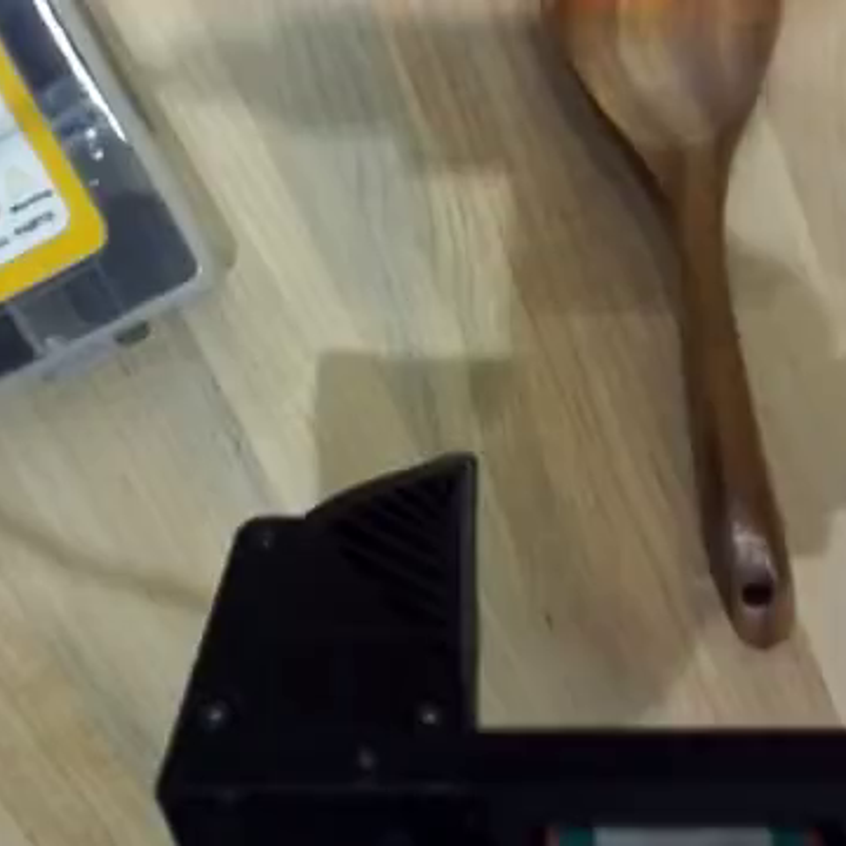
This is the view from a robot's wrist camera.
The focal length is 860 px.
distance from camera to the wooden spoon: 234 mm.
